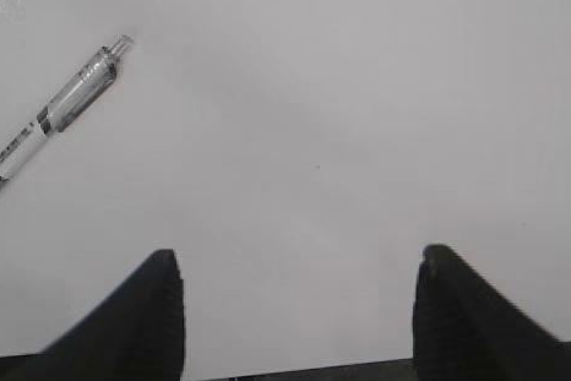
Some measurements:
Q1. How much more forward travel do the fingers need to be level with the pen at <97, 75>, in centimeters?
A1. approx. 19.8 centimeters

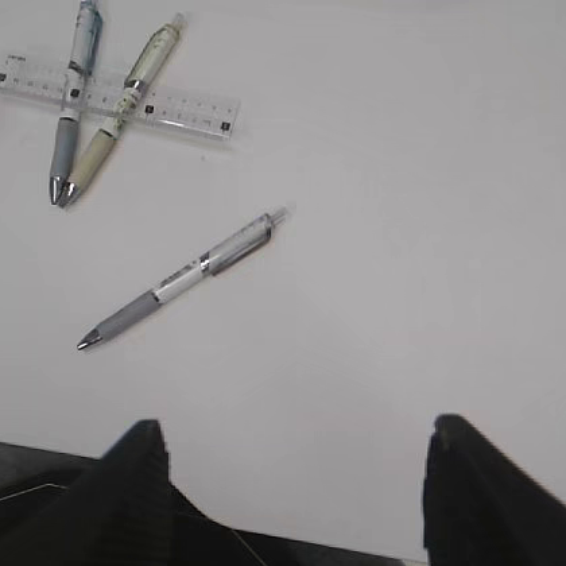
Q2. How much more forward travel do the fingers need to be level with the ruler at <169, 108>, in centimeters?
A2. approx. 33.2 centimeters

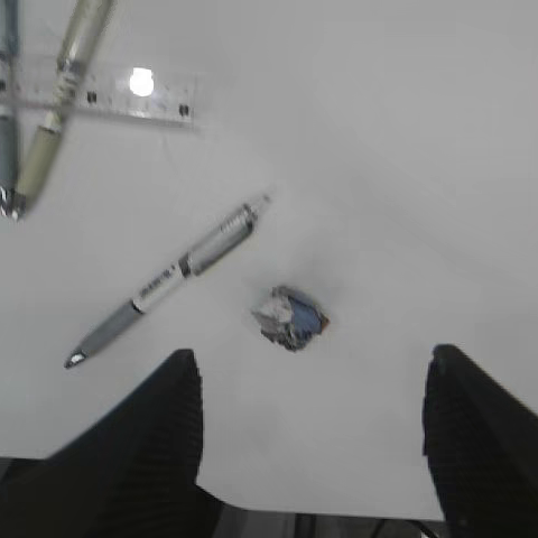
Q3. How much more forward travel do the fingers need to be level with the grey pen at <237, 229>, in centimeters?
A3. approx. 18.0 centimeters

